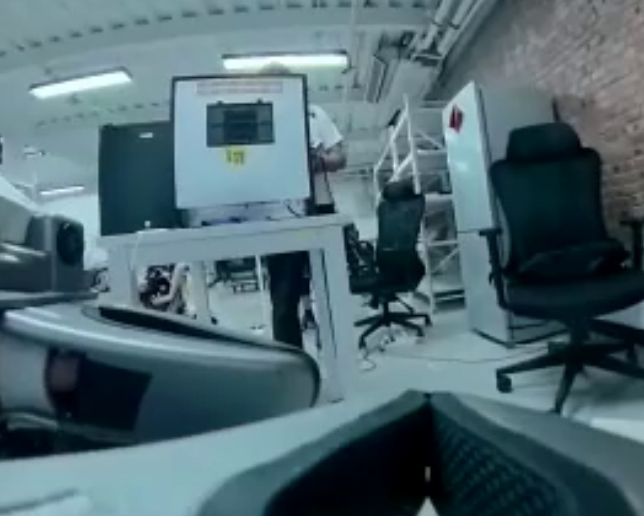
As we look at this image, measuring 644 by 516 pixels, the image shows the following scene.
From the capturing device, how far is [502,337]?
6.093 ft

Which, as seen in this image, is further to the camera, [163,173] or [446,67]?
[446,67]

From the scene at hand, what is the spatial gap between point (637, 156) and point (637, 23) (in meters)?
0.642

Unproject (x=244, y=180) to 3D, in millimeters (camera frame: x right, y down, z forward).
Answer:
(-234, -224, 1111)

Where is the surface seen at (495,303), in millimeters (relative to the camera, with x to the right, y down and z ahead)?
(942, 274, 1899)

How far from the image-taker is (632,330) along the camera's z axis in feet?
4.602

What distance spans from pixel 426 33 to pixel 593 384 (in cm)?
304.6

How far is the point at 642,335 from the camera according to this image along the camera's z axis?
1332mm

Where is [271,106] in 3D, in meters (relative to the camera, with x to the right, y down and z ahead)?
(-0.170, -0.459, 1.111)

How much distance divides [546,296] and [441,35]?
9.178ft

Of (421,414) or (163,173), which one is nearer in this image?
(421,414)

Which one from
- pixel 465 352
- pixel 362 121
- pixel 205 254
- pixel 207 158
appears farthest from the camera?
pixel 362 121

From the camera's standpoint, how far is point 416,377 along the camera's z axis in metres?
1.766

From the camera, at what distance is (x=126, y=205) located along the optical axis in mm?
1409

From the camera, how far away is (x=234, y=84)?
3.600 ft

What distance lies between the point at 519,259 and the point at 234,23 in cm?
314.7

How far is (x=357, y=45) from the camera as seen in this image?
3641 mm

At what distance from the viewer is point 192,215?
1.139m

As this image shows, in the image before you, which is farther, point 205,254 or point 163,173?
point 163,173

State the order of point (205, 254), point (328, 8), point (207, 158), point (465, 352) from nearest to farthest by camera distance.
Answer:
1. point (205, 254)
2. point (207, 158)
3. point (465, 352)
4. point (328, 8)

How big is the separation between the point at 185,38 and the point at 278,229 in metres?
3.128

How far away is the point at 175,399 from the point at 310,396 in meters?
0.046

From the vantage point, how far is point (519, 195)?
142.8 centimetres
